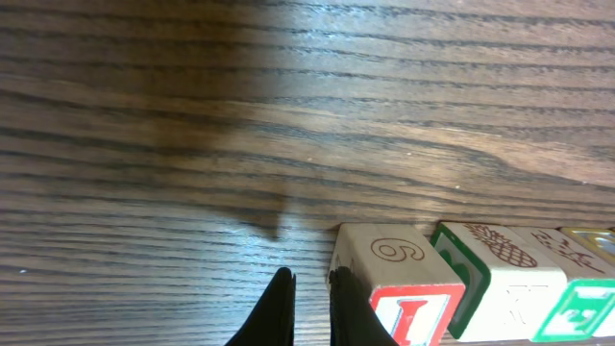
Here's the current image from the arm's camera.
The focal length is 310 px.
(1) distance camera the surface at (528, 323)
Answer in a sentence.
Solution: Seen from the camera, the surface at (528, 323) lies at a depth of 10.4 cm.
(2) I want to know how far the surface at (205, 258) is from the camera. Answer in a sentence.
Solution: From where the picture was taken, the surface at (205, 258) is about 10.4 cm away.
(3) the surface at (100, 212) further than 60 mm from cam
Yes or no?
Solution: yes
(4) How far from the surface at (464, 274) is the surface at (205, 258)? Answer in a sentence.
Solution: The distance separating the surface at (205, 258) and the surface at (464, 274) is roughly 8.6 cm.
